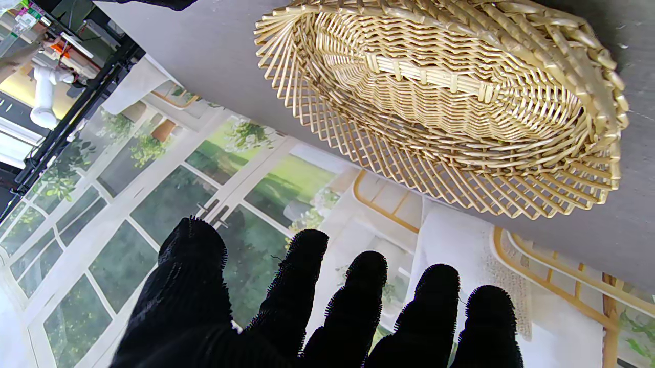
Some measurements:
Input: What's the spatial distance between the surface at [559, 206] and the surface at [498, 266] (millimeters)? Digits only.
Output: 291
Input: At what distance from the camera does the surface at [559, 206] appear (millimeters)? Digits only.
Output: 219
Input: What is the distance between the camera and the surface at [129, 89] (millimeters)? Digits only.
Output: 833
Input: Going by depth from the camera, is the surface at [361, 150] the nearer one relative to the surface at [417, 207]? Return a boolean.
Output: True
